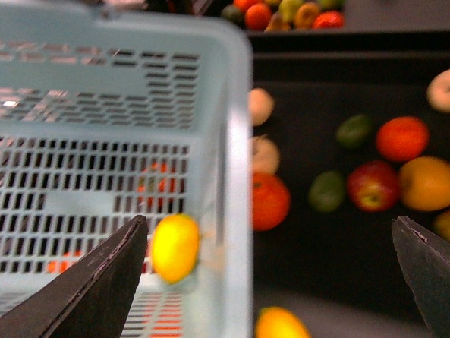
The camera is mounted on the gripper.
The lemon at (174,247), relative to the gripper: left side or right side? left
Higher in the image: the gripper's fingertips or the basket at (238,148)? the basket at (238,148)
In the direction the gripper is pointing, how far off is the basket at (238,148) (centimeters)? 11.5
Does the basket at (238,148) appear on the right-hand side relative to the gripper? no
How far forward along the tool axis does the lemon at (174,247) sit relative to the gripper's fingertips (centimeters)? 15.5
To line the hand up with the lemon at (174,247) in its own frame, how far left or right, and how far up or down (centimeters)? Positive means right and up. (-8.2, -17.2)
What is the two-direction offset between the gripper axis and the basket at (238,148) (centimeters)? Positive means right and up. (-1.1, -3.1)
